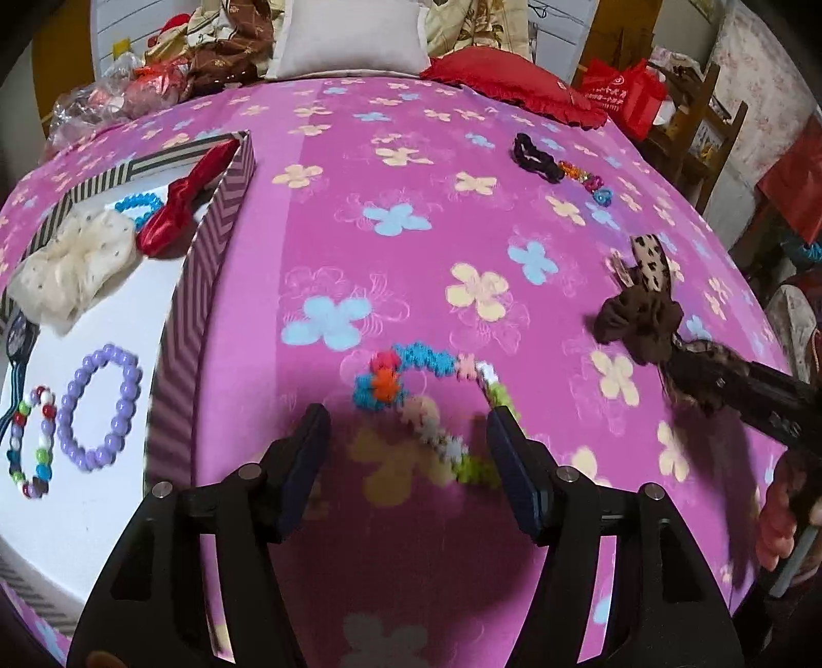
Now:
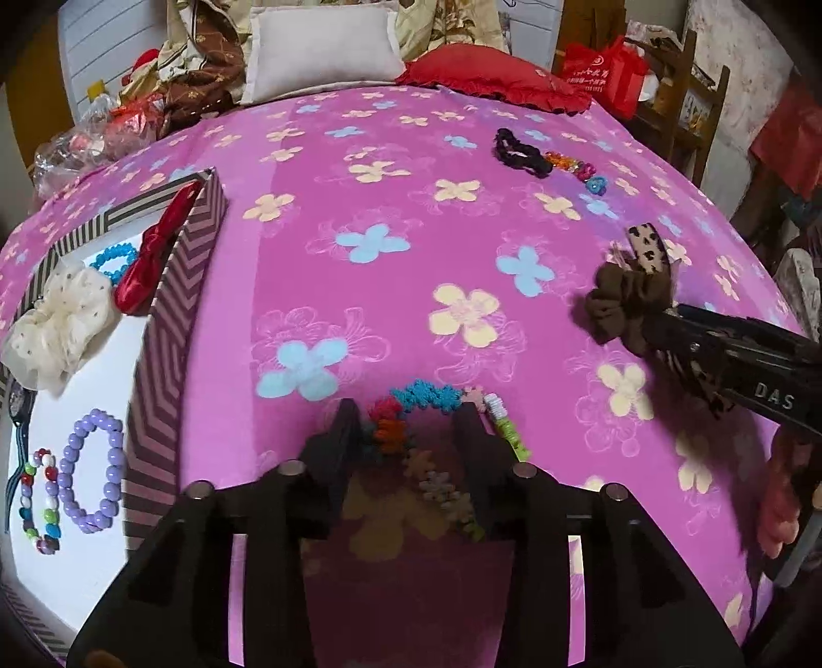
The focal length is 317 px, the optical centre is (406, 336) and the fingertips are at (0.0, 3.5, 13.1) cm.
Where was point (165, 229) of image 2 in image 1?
[195, 181]
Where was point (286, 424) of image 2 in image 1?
[309, 370]
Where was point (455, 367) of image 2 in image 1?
[467, 334]
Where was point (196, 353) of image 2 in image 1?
[222, 297]
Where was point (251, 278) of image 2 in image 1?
[280, 236]
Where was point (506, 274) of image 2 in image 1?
[516, 262]
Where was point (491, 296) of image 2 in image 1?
[502, 279]
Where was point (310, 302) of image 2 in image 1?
[337, 264]
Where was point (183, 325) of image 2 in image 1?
[214, 267]
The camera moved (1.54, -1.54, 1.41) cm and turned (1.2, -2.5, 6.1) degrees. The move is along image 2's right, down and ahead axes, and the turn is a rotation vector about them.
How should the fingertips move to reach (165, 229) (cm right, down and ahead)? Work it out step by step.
In image 1: (195, 181)
Lens distortion: too large to triangulate
Depth ≈ 16.4 cm
Right of the camera ≈ -16.8 cm
Down from the camera ≈ -7.4 cm
From the fingertips = (right, down, depth) - fingertips = (-16.8, -7.4, 16.4) - (0.0, 3.5, 13.1) = (-16.8, -10.9, 3.3) cm
Would the fingertips close on that exact spot? no
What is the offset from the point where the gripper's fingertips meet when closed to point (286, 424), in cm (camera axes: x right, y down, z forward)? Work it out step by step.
In image 1: (309, 370)
Lens distortion: too large to triangulate
Depth ≈ 12.5 cm
Right of the camera ≈ -5.1 cm
Down from the camera ≈ 3.8 cm
From the fingertips = (right, down, depth) - fingertips = (-5.1, 3.8, 12.5) - (0.0, 3.5, 13.1) = (-5.1, 0.3, -0.6) cm
Would the fingertips close on that exact spot? no
